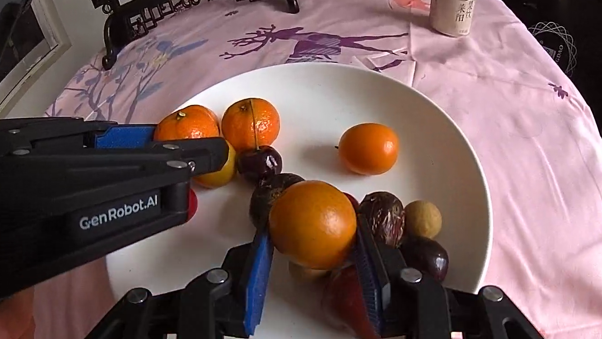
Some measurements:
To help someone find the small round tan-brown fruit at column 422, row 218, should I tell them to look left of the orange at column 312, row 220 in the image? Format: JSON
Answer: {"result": "no"}
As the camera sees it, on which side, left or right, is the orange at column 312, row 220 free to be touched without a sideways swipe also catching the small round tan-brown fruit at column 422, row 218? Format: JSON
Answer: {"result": "left"}
